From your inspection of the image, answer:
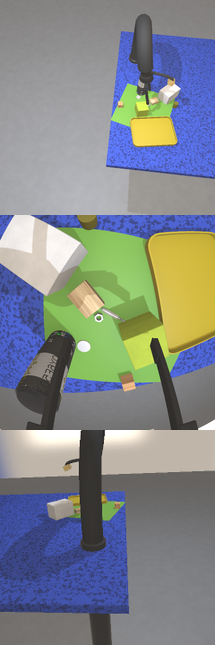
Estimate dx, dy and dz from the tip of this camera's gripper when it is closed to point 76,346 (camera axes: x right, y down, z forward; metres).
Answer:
(-0.061, 0.022, 0.086)

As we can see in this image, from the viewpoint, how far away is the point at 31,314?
20.6 centimetres

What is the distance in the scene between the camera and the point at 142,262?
0.588 ft

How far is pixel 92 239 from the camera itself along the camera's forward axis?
0.164 m

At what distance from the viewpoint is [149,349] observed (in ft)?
0.558

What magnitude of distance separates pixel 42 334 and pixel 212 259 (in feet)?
1.176

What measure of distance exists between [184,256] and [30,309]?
0.925 ft

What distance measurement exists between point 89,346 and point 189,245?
0.838 ft

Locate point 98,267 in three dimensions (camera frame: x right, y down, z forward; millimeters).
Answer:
(-15, -81, 181)

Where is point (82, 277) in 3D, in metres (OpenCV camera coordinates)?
(-0.038, -0.068, 0.186)

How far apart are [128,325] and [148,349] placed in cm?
4.7

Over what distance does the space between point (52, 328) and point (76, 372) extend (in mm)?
109

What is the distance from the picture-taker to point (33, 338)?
0.225 meters

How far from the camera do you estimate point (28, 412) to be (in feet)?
4.690

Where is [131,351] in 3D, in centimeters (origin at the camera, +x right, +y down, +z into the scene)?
(3.2, 3.9, 17.0)

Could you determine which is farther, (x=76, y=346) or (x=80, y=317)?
(x=76, y=346)

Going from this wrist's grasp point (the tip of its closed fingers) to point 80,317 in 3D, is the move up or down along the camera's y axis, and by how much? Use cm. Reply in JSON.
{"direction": "up", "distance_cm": 3.0}

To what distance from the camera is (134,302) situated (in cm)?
20.3

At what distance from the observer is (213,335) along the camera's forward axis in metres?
0.222

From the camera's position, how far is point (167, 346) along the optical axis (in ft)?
0.558

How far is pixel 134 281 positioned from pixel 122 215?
0.111 meters
